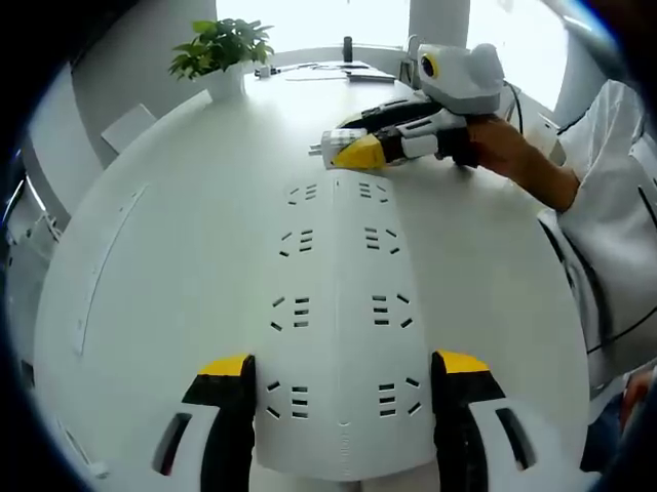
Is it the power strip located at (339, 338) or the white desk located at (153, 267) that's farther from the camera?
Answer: The white desk
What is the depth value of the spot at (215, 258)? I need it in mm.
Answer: 166 mm
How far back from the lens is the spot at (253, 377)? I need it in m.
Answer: 0.086 m
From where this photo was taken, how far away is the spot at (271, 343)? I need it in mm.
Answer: 101 mm
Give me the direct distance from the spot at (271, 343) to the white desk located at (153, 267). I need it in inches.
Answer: 6.7 in
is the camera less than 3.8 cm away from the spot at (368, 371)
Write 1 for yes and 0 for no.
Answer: 0
